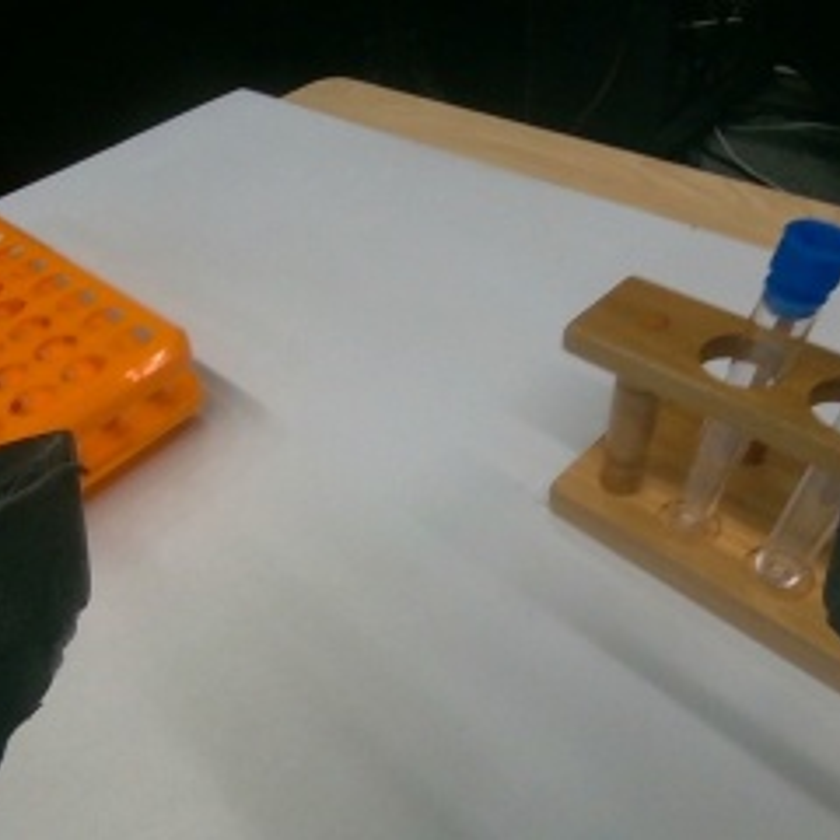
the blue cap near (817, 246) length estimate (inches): 0.9
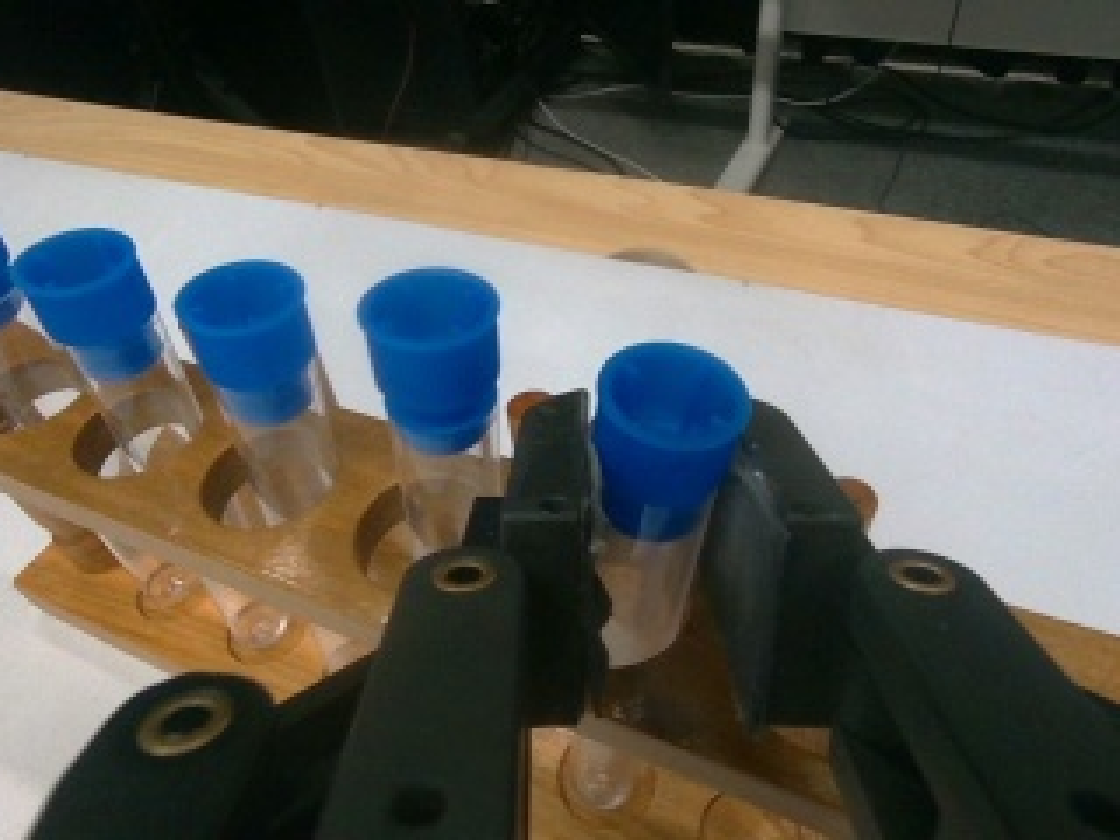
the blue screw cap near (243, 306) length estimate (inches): 0.9
